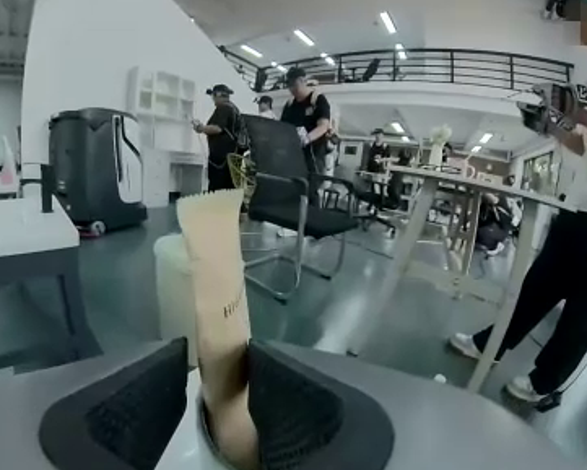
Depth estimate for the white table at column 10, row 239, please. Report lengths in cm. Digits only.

35.0

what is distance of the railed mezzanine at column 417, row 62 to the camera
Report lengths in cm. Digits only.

454.0

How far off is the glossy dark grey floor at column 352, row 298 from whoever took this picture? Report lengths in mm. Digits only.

1496

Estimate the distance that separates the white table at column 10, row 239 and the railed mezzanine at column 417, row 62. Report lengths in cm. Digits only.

648.9

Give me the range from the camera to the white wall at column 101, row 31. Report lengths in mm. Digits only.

1732

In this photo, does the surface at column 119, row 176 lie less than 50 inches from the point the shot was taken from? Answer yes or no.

no

